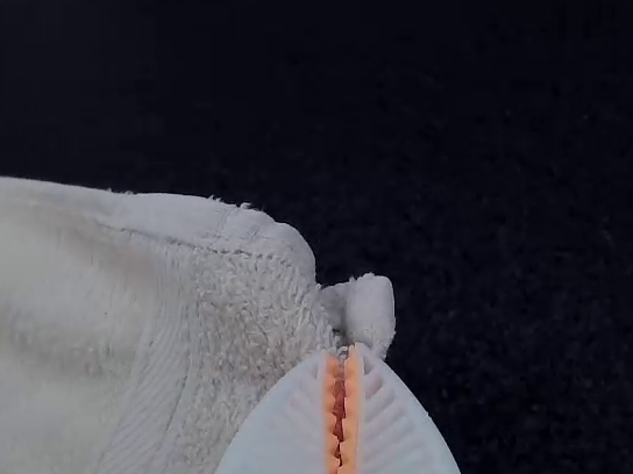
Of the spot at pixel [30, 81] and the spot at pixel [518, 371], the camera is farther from the spot at pixel [30, 81].
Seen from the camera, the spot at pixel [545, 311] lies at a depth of 17 cm.
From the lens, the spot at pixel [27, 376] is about 14 cm away.
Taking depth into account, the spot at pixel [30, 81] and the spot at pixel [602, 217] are 31 cm apart.
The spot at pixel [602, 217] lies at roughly 18 cm from the camera.
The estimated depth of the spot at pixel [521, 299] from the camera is 17 cm.
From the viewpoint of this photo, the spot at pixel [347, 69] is 25 cm away.
